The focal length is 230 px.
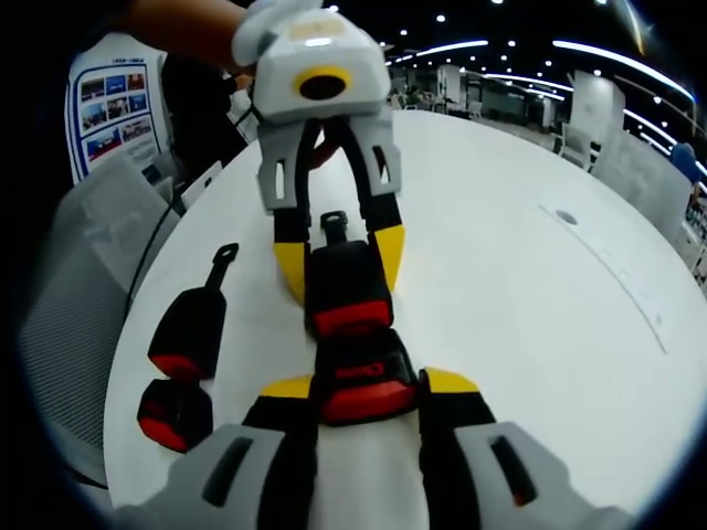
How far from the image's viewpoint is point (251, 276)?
0.634 ft

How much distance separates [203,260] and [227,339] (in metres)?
0.124

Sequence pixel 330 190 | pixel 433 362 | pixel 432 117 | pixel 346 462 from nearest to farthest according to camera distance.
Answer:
pixel 346 462 < pixel 433 362 < pixel 330 190 < pixel 432 117

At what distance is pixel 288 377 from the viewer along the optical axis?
0.127m

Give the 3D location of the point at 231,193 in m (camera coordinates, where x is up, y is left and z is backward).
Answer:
(0.139, 0.234, -0.357)

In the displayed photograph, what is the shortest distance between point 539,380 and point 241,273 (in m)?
0.255

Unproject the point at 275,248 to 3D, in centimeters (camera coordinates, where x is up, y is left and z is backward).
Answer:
(1.5, 5.7, -14.8)

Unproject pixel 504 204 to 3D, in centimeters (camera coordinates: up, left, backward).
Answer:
(9.0, -19.5, -26.7)

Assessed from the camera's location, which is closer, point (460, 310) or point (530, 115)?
point (460, 310)

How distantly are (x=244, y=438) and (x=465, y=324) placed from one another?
14.4 cm

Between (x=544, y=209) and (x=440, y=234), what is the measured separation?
206mm

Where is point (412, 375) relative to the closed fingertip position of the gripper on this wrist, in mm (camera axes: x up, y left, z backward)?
(10, -21, 20)

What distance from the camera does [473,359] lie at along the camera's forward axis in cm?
12.6

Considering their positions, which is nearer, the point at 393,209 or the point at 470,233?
the point at 393,209

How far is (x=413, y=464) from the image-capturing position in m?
0.086

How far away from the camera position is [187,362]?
0.343ft

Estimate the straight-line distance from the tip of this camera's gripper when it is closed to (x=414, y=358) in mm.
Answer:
30

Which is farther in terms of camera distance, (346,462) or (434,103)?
(434,103)

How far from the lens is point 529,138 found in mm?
3084

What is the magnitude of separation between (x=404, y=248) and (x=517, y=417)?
16.4cm

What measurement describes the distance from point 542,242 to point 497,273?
0.100 m

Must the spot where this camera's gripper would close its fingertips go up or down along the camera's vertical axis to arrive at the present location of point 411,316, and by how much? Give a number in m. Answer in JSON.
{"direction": "up", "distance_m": 0.031}

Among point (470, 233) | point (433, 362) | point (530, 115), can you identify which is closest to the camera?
point (433, 362)

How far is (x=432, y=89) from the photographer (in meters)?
3.977

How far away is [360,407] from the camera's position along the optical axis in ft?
0.319

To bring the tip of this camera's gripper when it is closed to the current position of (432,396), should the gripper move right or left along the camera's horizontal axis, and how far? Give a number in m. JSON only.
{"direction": "right", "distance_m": 0.024}

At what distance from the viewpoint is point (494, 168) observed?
37.8 cm
